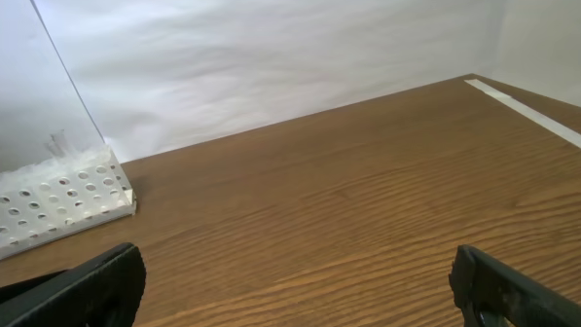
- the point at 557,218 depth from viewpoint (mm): 322
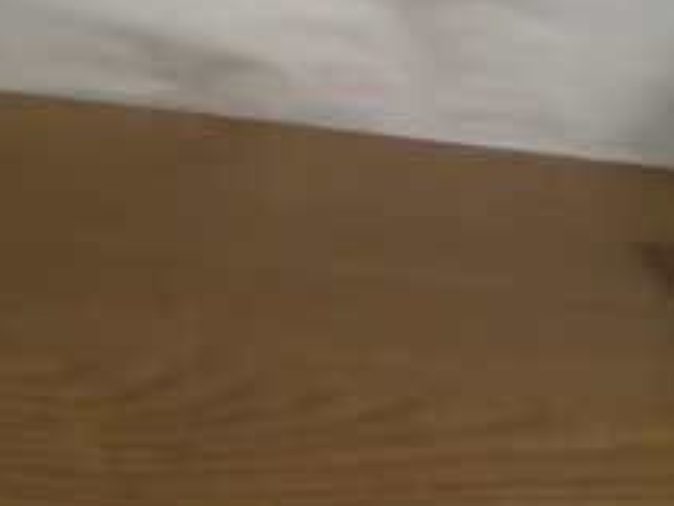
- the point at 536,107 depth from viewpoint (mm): 638
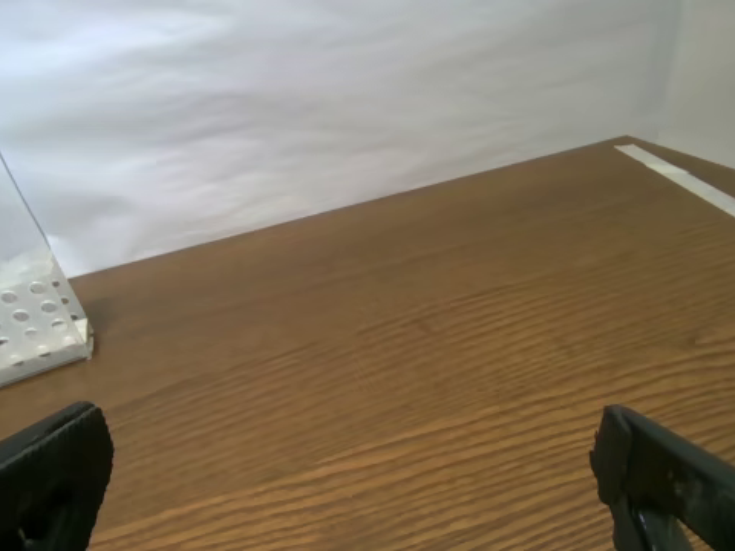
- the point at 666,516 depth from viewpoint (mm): 79
